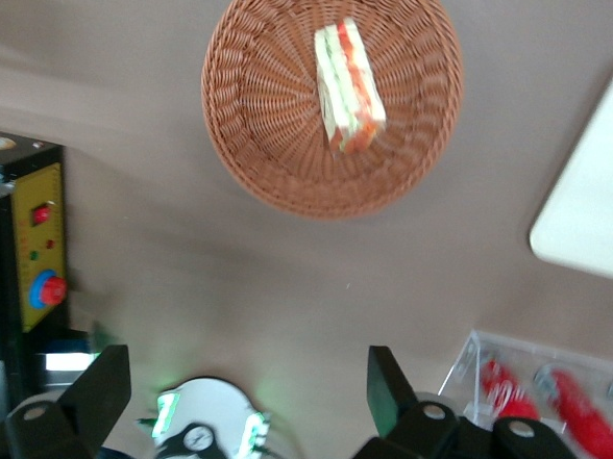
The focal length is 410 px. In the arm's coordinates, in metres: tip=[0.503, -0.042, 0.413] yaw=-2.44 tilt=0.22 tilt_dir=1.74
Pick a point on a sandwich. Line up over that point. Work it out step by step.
Sandwich: at (347, 81)
Going straight down, the gripper lands at: (305, 156)
Error right in the picture ≈ 0.047 m
Error up in the picture ≈ 0.095 m
Picture right, in the arm's axes = (cos(yaw), sin(yaw)) = (cos(-2.44), sin(-2.44)) = (-0.764, -0.645)
Picture up, in the arm's axes = (-sin(yaw), cos(yaw)) = (0.645, -0.764)
Move = error right × picture right + error up × picture up = 0.047 × (-0.764, -0.645) + 0.095 × (0.645, -0.764) = (0.025, -0.103) m
New position = tip + move = (0.503, -0.042) + (0.025, -0.103) = (0.528, -0.145) m
Length of the move = √(0.025² + (-0.103)²) = 0.106 m
Lined up already (within 0.02 m)? 0.106 ≥ 0.02, so no
